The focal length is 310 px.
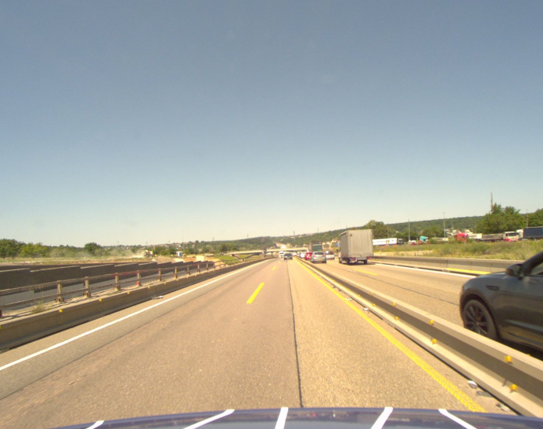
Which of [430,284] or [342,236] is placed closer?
[430,284]

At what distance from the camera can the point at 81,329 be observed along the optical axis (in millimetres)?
7476

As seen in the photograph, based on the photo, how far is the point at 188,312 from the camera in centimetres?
872

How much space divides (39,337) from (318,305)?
22.2 ft

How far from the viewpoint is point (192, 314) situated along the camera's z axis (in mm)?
8351

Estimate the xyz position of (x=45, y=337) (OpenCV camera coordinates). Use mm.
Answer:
(-4782, 2617, 6492)

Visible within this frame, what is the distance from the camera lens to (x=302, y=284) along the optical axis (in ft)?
48.6

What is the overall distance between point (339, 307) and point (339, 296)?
1.96 metres

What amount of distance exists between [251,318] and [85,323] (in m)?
4.23

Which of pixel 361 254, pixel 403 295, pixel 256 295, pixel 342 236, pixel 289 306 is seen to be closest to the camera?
pixel 289 306

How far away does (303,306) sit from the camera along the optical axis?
873 cm

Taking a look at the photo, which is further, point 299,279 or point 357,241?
point 357,241

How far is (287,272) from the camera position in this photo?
22.7 meters

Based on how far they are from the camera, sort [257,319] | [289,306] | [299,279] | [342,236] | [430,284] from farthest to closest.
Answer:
[342,236] → [299,279] → [430,284] → [289,306] → [257,319]

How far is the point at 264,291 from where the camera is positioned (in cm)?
1236

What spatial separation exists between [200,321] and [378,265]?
75.4ft

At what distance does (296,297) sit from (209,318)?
369 centimetres

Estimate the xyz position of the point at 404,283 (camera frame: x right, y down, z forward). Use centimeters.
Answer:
(615, 315, 1363)

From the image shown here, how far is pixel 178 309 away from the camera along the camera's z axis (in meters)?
9.18

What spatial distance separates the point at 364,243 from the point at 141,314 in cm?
2188

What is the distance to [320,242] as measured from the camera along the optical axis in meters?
71.7

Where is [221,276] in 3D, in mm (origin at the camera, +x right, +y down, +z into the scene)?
(-3553, 4568, 22041)
